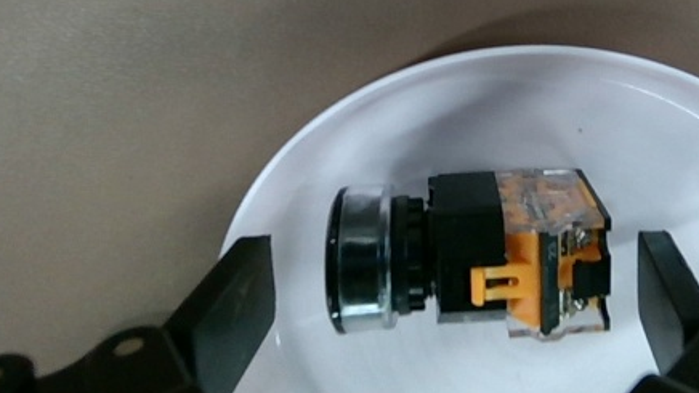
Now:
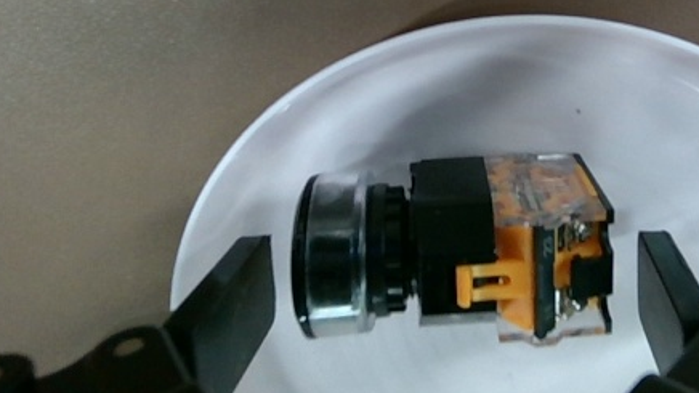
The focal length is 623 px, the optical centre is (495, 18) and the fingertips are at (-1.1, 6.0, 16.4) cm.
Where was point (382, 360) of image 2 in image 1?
[400, 357]
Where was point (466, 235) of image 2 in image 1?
[479, 241]
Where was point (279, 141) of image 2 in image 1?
[312, 158]
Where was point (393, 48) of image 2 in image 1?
[413, 75]
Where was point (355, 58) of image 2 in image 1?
[379, 84]
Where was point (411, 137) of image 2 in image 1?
[430, 153]
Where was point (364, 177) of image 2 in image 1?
[388, 189]
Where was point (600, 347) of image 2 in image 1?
[600, 344]
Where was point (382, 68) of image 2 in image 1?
[403, 92]
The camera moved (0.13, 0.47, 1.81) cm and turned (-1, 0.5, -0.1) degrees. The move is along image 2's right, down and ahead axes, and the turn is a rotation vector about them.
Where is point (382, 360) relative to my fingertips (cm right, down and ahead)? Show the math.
Same point in image 1: (400, 357)
Lens distortion: small
With the camera's turn undone = (400, 357) rotated by (1, -0.5, 0.1) degrees = (395, 343)
Parallax in y = 343 - 360 = -17 px
Pixels from centre = 343 - 18 = 325 px
Depth = (focal length * move down - pixels from centre * move ahead) / parallax = (623 * 0.47 - 325 * 1.81) / (-17) = (292.81 - 588.25) / (-17) = -295.44 / (-17) = 17.4 cm
Right of the camera = (x - centre x) * depth / focal length = (382 - 495) * 17.4 / 623 = -3.2 cm
Down from the camera = (y - centre y) * depth / focal length = (360 - 18) * 17.4 / 623 = 9.6 cm
From the fingertips = (right, down, depth) - fingertips = (-3.2, 9.6, 17.4) - (-1.1, 6.0, 16.4) = (-2.1, 3.6, 1.0) cm
Between the fingers? no
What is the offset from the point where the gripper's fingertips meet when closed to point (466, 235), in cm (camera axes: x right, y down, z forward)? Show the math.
Same point in image 1: (479, 241)
Lens distortion: small
With the camera's turn undone = (479, 241) rotated by (1, -0.5, 0.1) degrees = (473, 229)
Parallax in x = 473 - 466 = 7 px, too small to triangulate
Depth by eye: about 13.2 cm
Right of the camera = (x - centre x) * depth / focal length = (466 - 495) * 13.2 / 623 = -0.6 cm
Down from the camera = (y - centre y) * depth / focal length = (235 - 18) * 13.2 / 623 = 4.6 cm
From the fingertips = (right, down, depth) - fingertips = (-0.6, 4.6, 13.2) - (-1.1, 6.0, 16.4) = (0.5, -1.4, -3.2) cm
Between the fingers? maybe
